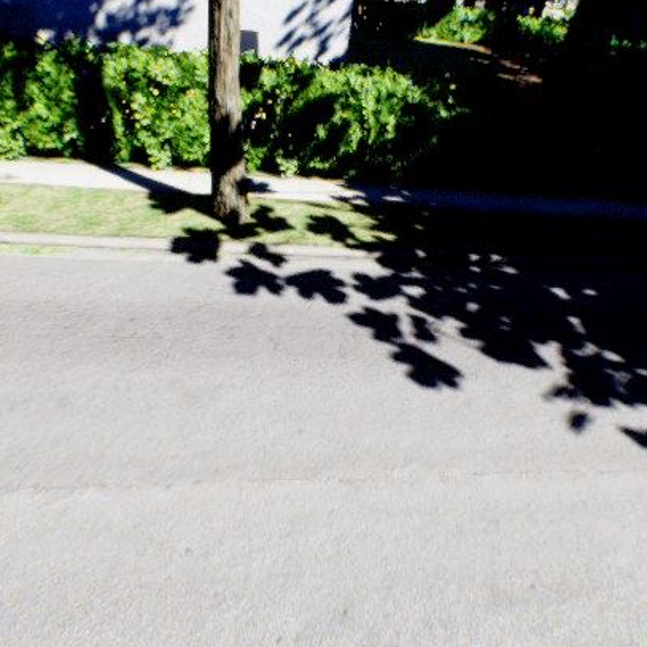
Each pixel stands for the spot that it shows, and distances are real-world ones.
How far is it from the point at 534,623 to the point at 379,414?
7.72 feet

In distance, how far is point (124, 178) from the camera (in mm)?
9984

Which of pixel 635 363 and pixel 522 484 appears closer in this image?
pixel 522 484

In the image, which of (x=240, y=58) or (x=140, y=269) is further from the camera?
(x=240, y=58)

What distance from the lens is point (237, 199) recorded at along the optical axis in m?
8.61

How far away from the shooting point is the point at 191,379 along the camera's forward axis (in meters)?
5.79

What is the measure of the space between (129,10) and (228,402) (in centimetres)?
1060

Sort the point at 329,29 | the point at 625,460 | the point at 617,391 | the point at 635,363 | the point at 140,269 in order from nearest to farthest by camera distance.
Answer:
the point at 625,460
the point at 617,391
the point at 635,363
the point at 140,269
the point at 329,29

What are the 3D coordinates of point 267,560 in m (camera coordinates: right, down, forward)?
(-0.44, 1.90, 4.19)

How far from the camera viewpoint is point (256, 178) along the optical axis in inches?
420

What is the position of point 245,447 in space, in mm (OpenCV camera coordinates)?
(-763, 1214, 5090)

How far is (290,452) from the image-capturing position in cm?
509

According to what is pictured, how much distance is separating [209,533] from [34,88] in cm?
913

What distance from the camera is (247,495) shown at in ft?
15.3

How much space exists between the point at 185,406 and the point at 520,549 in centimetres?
351

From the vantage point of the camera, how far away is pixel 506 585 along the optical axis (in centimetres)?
419

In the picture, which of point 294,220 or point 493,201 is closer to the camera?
point 294,220

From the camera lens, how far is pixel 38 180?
31.2 feet

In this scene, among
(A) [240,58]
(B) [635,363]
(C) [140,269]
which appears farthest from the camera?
(A) [240,58]

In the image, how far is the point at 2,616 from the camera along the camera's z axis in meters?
3.72

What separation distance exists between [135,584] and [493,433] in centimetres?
372

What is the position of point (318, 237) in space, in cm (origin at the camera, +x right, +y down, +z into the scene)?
(-8, -149, 873)

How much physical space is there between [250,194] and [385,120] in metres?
3.25
